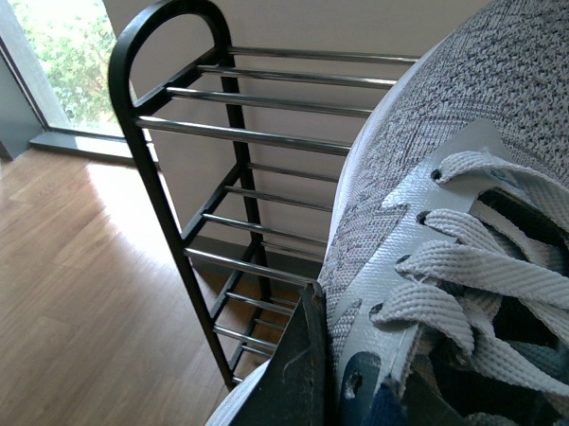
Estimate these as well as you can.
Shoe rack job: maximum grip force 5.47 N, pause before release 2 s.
I'd like the distance from the camera to pixel x=11, y=290. Answer in meters.
1.080 m

What's the 3D distance the sneaker seen at x=460, y=141 to pixel x=165, y=355? Answer in meters.
0.910 m

Please identify which of pixel x=15, y=381 and pixel x=482, y=234 is nearest the camera.
Pixel x=482, y=234

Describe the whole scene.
A grey sneaker with white laces fills the right side of the view, close to the camera. Behind it, an empty rack with a black frame and shiny metal bars stands on a wood floor by a plain wall. Daylight comes through a window at the upper left, with green leaves outside.

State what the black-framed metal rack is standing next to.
The rack is standing on the wood floor next to a plain wall.

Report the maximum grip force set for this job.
The maximum grip force is 5.47 N.

is the sneaker seen at x=460, y=141 more distant from the lens than pixel x=165, y=355
Return a boolean.
False

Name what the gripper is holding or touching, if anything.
A grey sneaker with white laces.

